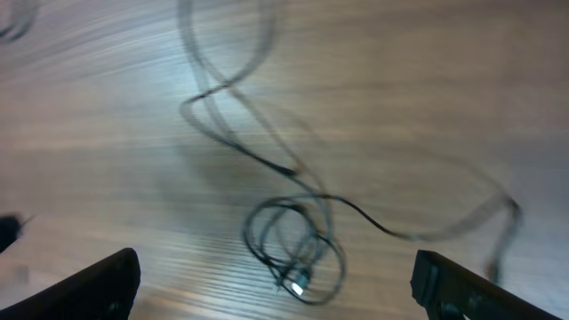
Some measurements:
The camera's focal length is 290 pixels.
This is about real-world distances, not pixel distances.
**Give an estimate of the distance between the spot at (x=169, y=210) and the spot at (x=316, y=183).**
Roughly 0.22 meters

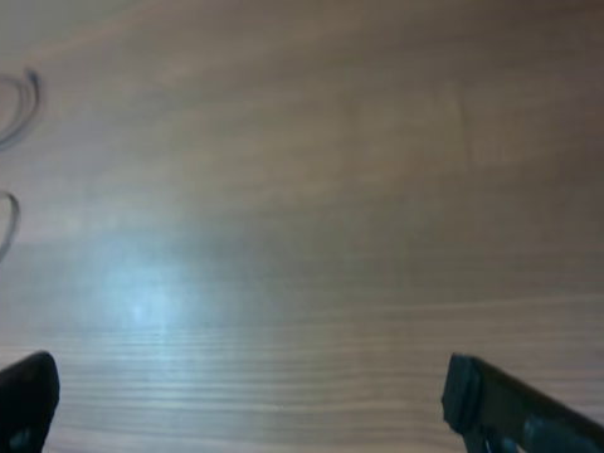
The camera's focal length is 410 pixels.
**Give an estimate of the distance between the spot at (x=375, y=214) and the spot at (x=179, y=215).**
Roughly 0.21 meters

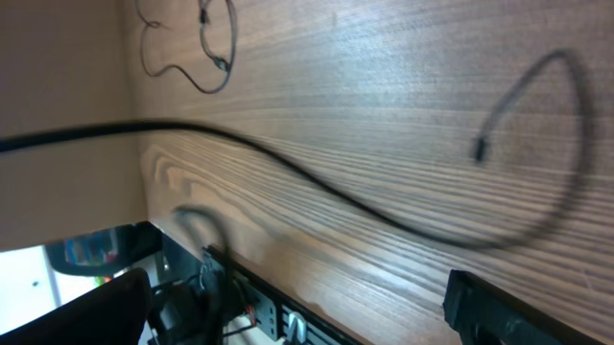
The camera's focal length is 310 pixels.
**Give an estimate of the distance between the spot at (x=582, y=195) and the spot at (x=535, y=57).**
Roughly 0.09 meters

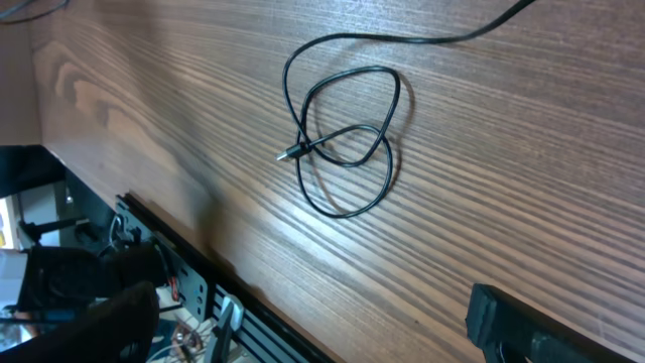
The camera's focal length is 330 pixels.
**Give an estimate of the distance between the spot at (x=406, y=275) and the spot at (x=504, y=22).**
Roughly 0.18 meters

